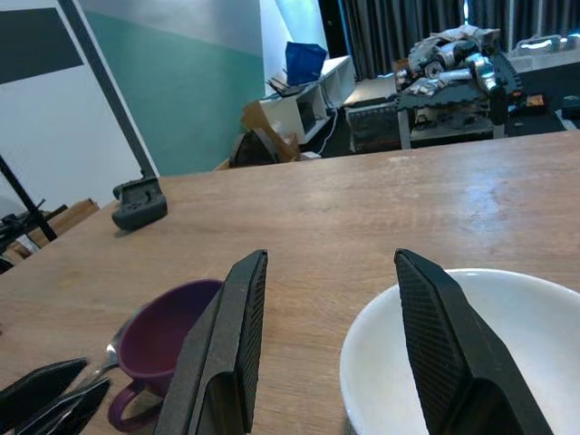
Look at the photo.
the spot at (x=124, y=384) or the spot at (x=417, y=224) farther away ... the spot at (x=417, y=224)
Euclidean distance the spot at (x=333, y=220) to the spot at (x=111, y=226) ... 427 mm
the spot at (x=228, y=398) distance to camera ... 66 mm
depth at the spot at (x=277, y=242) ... 444 mm
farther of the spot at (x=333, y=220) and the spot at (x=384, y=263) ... the spot at (x=333, y=220)
